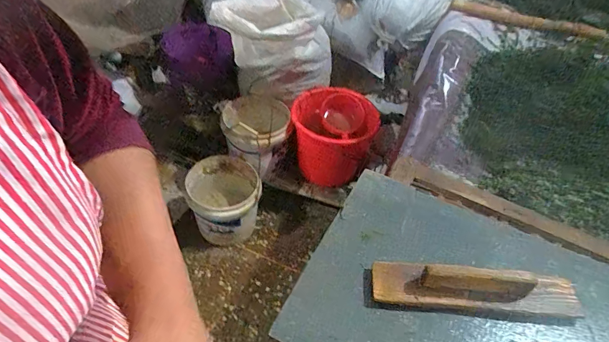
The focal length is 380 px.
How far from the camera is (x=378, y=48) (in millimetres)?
1595

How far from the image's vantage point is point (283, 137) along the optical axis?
152.7 cm

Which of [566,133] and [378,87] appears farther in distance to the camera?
[378,87]

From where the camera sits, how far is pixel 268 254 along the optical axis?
1562 millimetres

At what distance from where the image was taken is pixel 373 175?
55.5cm

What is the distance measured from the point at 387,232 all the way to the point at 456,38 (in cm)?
93.8

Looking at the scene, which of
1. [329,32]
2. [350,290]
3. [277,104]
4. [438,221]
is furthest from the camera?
[329,32]

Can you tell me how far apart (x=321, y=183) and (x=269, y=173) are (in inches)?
9.04

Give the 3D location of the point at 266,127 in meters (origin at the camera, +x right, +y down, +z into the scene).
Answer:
(-0.155, -0.180, 1.552)

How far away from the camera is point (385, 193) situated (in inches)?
20.92

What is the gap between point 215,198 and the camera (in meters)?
1.624

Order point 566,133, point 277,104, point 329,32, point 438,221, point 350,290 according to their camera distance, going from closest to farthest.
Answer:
point 350,290 → point 438,221 → point 566,133 → point 277,104 → point 329,32

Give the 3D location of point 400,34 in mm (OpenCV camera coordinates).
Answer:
(393, -555, 1515)

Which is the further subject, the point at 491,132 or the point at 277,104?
the point at 277,104

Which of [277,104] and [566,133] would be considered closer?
[566,133]

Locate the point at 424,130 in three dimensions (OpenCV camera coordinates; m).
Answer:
(0.277, -0.093, 0.855)

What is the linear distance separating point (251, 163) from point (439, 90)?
799mm

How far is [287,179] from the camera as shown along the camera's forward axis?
5.307 feet

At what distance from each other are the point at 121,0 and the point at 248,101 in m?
0.712

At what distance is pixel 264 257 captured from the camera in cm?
154.7

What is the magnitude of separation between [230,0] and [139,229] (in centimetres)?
166.6

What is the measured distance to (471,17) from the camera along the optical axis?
1259 mm

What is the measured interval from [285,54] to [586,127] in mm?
917
